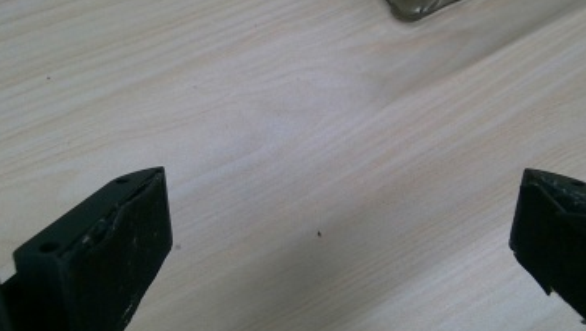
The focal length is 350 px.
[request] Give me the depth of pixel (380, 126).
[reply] Approx. 168 millimeters.
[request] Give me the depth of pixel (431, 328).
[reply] Approx. 140 millimeters.
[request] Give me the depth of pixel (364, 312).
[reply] Approx. 143 millimeters.
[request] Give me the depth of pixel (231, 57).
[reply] Approx. 180 millimeters.
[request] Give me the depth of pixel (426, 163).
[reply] Approx. 162 millimeters.
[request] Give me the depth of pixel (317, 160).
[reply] Approx. 163 millimeters.
